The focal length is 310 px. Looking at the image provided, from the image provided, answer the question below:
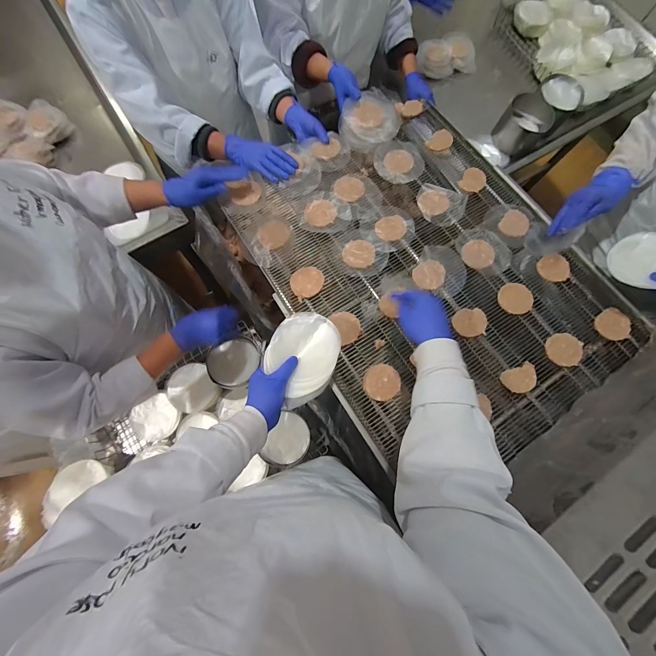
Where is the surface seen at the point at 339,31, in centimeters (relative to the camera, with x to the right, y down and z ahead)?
(3.1, -82.6, 85.6)

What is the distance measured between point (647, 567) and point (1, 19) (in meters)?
2.026

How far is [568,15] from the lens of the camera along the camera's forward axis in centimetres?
120.9

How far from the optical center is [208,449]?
40.9 cm

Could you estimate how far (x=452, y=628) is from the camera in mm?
178

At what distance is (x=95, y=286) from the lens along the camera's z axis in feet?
1.835

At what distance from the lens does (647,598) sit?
0.915 ft

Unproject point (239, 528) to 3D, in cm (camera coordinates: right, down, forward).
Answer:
(-6.6, 14.8, 22.7)

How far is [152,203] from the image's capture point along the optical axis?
2.493 ft

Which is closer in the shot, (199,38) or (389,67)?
(199,38)

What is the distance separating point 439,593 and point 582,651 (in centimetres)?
7.9

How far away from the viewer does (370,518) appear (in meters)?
0.272

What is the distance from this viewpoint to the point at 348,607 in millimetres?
176

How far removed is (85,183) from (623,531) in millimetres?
1032

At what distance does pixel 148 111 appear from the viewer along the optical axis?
27.06 inches

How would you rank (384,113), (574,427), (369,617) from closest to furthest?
(369,617)
(574,427)
(384,113)

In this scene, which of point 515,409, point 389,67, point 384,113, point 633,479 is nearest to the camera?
point 633,479

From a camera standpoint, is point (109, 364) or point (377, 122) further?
point (377, 122)

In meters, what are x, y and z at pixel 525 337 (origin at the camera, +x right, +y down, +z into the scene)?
(0.407, 0.019, 0.632)

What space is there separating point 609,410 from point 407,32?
49.17 inches

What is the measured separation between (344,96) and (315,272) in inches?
18.60

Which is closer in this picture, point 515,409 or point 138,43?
point 515,409

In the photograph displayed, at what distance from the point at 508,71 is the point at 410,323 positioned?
1.294 meters
